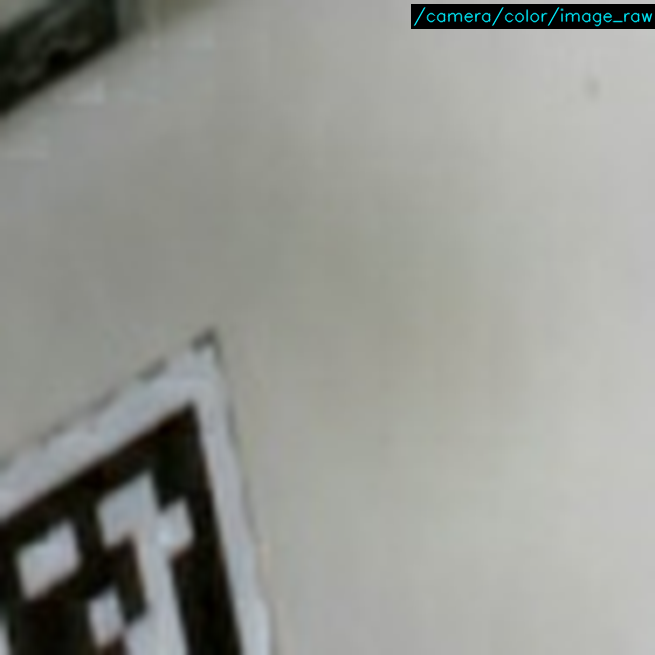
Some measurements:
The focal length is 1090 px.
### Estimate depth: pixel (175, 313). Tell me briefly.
From the lens, pixel (175, 313) is about 94 millimeters away.

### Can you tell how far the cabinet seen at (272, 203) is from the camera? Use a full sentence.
The distance from the camera to the cabinet seen at (272, 203) is 94 millimeters.

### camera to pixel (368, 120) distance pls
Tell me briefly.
The depth of pixel (368, 120) is 94 millimeters.

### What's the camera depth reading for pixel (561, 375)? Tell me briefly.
From the lens, pixel (561, 375) is about 104 millimeters away.

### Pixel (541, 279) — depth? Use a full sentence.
In this image, the depth of pixel (541, 279) is roughly 101 millimeters.

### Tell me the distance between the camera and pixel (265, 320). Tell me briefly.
Pixel (265, 320) sits 96 millimeters from the camera.

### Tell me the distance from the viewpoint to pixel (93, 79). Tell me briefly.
The camera sees pixel (93, 79) at a depth of 89 millimeters.

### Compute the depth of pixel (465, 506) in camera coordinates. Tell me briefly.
The depth at pixel (465, 506) is 105 millimeters.

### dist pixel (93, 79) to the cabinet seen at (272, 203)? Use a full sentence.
A straight line from pixel (93, 79) to the cabinet seen at (272, 203) would be 17 millimeters long.

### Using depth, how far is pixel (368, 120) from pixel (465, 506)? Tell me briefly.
From pixel (368, 120) to pixel (465, 506) it is 24 millimeters.

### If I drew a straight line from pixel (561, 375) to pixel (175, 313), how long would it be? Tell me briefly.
The Euclidean distance from pixel (561, 375) to pixel (175, 313) measures 36 millimeters.

